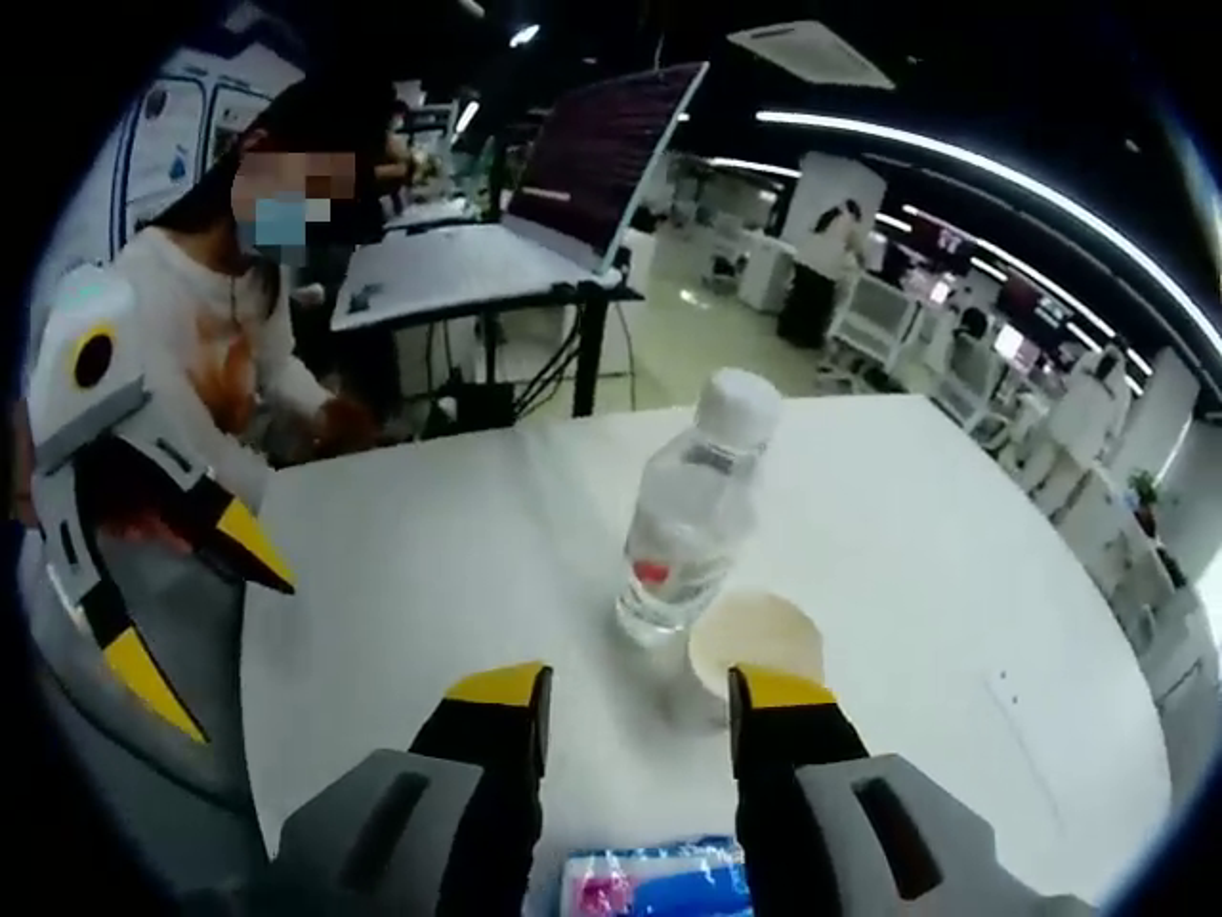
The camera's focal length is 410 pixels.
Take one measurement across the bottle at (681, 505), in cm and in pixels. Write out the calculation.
True size ≈ 5.6 cm
Opposite edges: (638, 495), (753, 524)
Apparent size = √((753 - 638)² + (524 - 495)²) = 119 px
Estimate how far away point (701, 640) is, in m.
0.17
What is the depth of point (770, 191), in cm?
346.6
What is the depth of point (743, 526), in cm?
18.1
